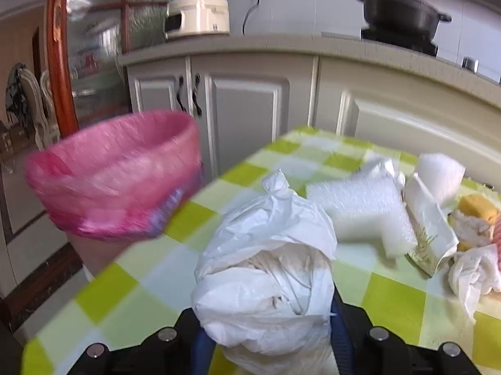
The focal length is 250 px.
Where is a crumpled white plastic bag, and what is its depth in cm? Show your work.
Position in the image: (266, 275)
Opposite edges: (195, 274), (332, 278)
Span in pixels = sqrt((332 - 195)^2 + (278 - 274)^2) = 137 px
Actual span: about 5.3 cm
Depth = focal length * actual span / span in pixels = 250 * 5.3 / 137 = 9.7 cm
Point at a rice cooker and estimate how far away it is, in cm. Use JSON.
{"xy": [196, 16], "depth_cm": 67.8}
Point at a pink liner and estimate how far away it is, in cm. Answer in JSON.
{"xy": [119, 185], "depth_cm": 19.3}
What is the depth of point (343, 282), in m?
0.199
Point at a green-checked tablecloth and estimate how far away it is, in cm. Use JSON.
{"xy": [124, 295], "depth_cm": 17.8}
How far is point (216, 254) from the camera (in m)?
0.090
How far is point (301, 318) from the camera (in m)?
0.086
